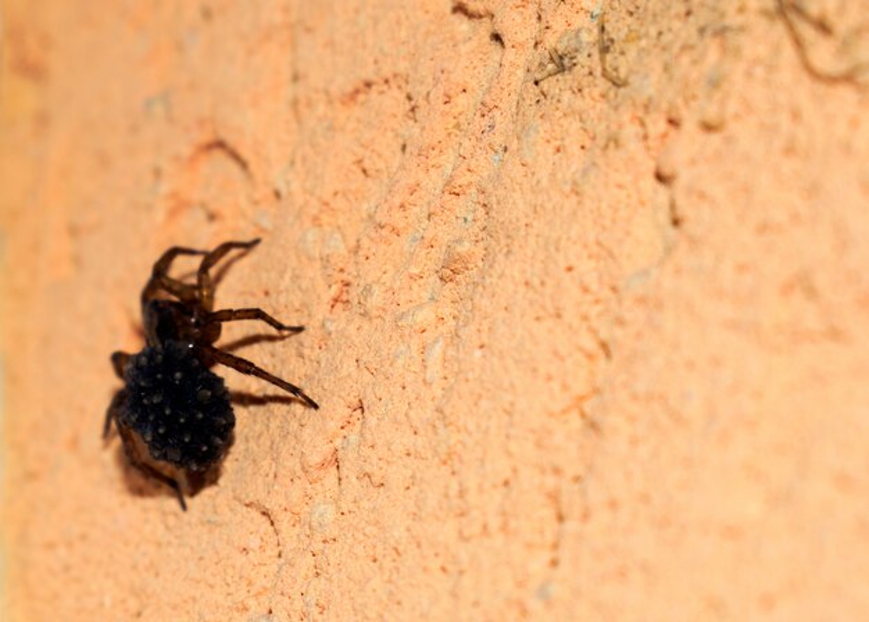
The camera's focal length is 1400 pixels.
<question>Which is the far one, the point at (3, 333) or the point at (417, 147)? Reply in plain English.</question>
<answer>The point at (3, 333) is the farther one.</answer>
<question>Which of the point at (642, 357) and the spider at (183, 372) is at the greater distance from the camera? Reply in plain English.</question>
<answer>The spider at (183, 372) is farther.</answer>
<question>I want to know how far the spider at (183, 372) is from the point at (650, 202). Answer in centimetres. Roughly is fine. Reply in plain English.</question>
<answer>The distance is about 4 cm.</answer>
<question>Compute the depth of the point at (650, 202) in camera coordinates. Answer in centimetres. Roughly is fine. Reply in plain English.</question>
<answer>Maybe 8 cm.</answer>
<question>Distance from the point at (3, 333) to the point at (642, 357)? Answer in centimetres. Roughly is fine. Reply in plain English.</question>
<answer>About 7 cm, straight-line.</answer>
